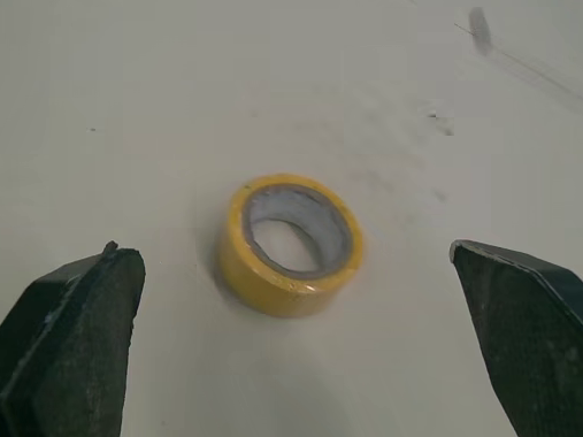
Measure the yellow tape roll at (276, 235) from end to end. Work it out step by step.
Actual size ≈ 4.2 cm
Edge pixels: (234, 194), (334, 293)
Size in pixels = √((334 − 234)² + (293 − 194)²) = 141 px
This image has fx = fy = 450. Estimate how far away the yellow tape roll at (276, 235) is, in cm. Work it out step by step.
Depth = focal length × actual size ÷ size in pixels = 450 × 4.2 ÷ 141 = 13.4 cm
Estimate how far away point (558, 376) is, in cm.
6.6
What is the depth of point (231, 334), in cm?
12.5
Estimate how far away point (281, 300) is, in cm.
13.0
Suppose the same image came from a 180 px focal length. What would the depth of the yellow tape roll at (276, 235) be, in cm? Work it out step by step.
Depth = focal length × actual size ÷ size in pixels = 180 × 4.2 ÷ 141 = 5.4 cm
